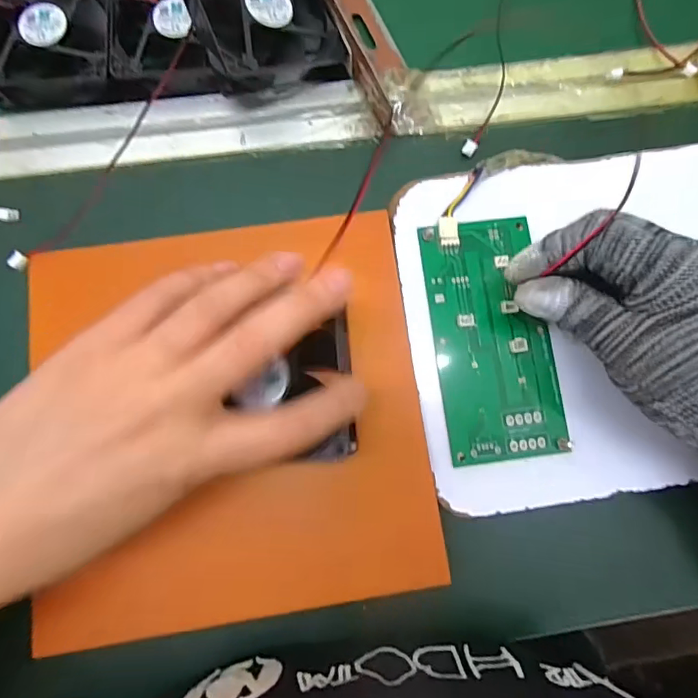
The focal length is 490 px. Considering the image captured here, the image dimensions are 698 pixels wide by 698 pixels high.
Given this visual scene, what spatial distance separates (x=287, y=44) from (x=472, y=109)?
0.415 feet

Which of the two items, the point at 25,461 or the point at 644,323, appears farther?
the point at 644,323

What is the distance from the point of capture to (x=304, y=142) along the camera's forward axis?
307 mm

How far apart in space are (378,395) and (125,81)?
9.66 inches

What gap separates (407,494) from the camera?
0.260 meters

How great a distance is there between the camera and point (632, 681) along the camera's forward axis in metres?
0.794

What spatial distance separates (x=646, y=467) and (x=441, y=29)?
47.3 cm

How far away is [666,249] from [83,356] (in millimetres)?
234

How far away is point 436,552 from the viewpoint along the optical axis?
0.252 m

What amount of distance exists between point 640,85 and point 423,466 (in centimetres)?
29.0

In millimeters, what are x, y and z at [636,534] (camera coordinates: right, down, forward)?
(183, 116, 312)

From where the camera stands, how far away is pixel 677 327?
19.6cm

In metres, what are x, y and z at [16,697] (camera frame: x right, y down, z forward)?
(-0.163, 0.170, 0.261)

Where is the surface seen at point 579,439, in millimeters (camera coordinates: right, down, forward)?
(127, 49, 267)

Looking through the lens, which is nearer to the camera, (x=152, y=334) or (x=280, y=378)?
(x=152, y=334)

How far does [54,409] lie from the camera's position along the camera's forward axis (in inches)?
7.09

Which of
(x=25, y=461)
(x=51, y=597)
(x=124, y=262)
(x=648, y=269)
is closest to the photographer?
(x=25, y=461)

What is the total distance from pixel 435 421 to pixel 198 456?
131 millimetres

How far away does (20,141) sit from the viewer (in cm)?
29.3

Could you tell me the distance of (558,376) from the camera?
0.269 meters

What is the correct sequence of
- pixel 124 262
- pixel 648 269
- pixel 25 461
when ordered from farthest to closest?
pixel 124 262
pixel 648 269
pixel 25 461

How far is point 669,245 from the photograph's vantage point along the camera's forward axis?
19.5 centimetres

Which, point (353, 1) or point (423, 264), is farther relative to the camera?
point (353, 1)
